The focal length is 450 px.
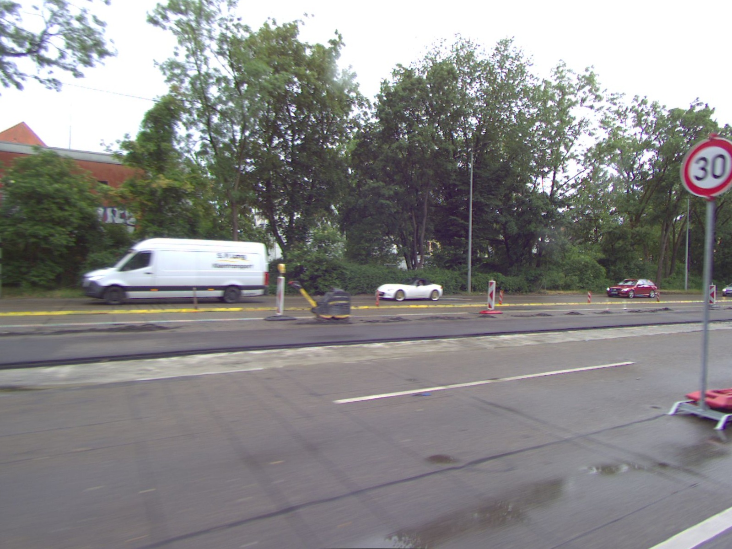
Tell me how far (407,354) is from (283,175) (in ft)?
64.5

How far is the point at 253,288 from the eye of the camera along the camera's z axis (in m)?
19.7

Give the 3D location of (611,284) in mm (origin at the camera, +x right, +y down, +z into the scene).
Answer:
(19525, 765, 35285)

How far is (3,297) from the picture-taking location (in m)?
17.8

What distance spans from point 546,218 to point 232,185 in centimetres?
2186

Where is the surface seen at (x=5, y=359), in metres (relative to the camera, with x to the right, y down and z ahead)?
(-5.60, 1.28, 7.15)

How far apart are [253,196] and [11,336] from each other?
18.7 m

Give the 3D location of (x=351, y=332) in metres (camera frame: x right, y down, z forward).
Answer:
(-0.32, 1.27, 10.21)

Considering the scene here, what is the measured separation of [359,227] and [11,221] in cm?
1732

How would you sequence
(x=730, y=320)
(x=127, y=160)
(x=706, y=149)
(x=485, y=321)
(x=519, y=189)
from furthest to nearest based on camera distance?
1. (x=519, y=189)
2. (x=127, y=160)
3. (x=730, y=320)
4. (x=485, y=321)
5. (x=706, y=149)

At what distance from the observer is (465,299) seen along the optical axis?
21.5 meters

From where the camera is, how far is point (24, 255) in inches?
793

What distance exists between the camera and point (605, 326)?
13.1 m

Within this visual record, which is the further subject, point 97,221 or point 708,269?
point 708,269

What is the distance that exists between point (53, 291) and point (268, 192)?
42.8ft

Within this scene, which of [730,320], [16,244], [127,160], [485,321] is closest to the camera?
[485,321]

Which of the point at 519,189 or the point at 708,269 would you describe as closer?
the point at 519,189

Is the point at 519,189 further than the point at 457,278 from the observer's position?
Yes

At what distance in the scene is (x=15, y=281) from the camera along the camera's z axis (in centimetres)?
1976

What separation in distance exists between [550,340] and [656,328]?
16.2 ft

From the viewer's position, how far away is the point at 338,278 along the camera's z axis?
25500 millimetres

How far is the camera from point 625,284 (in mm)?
34429

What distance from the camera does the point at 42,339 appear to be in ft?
28.4
